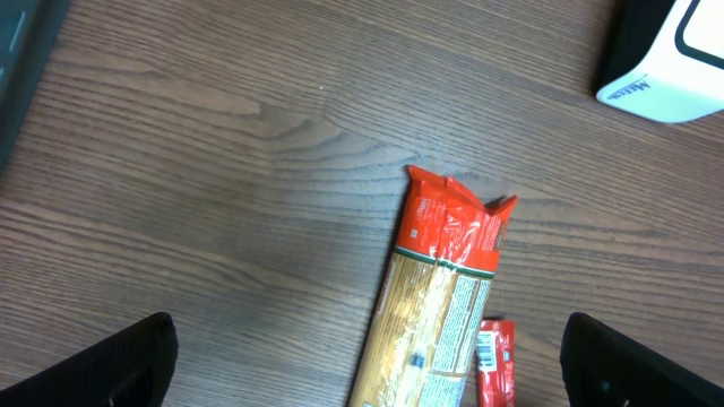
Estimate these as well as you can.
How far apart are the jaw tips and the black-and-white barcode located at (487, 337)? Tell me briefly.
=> 25.3 centimetres away.
